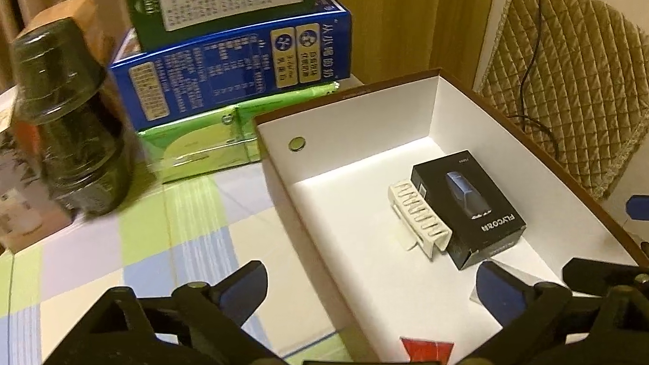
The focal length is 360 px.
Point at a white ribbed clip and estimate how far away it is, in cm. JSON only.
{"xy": [420, 217], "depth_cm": 35.8}
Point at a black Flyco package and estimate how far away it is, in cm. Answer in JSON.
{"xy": [468, 207], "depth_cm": 36.7}
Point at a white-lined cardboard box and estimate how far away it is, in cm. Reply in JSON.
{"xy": [351, 105], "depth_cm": 39.3}
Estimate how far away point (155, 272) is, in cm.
33.0
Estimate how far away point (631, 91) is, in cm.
53.3
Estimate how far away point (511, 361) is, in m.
0.061
